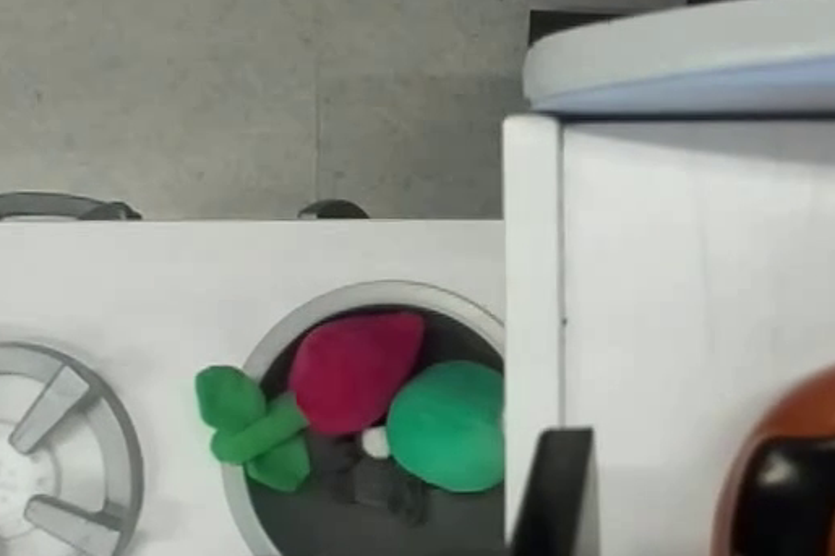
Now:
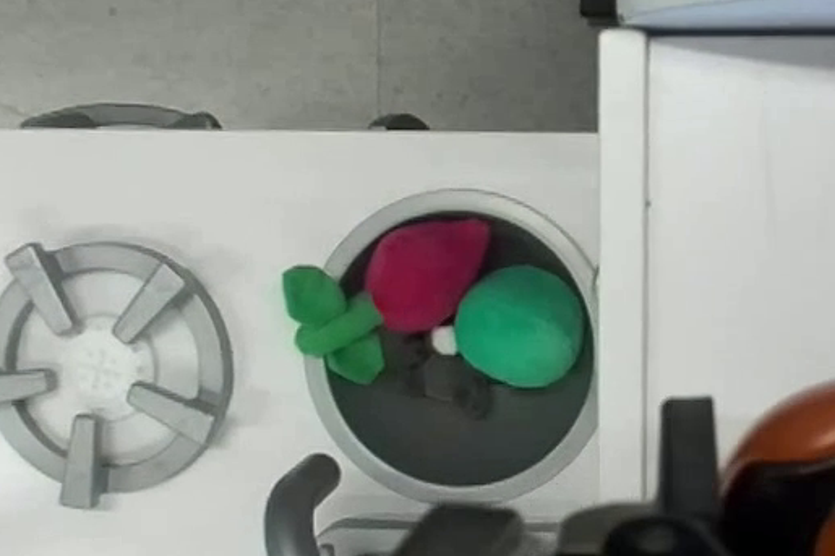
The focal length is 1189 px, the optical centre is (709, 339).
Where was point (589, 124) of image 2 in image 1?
hidden
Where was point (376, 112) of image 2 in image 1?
[313, 198]
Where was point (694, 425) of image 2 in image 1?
moved
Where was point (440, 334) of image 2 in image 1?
[371, 436]
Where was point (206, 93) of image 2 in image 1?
[137, 178]
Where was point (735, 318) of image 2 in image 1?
[669, 457]
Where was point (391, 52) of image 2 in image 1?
[331, 135]
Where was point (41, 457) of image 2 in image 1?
out of view
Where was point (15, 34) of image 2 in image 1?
out of view
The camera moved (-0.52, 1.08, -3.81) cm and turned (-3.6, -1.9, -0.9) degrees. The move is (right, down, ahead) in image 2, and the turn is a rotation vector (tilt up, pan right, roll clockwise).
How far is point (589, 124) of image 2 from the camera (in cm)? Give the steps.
Match in image 1: hidden, so can't triangulate
Depth by eye: about 105.8 cm
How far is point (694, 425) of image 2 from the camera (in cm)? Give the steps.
Match in image 1: it moved, so can't triangulate
Depth by eye: about 15.2 cm
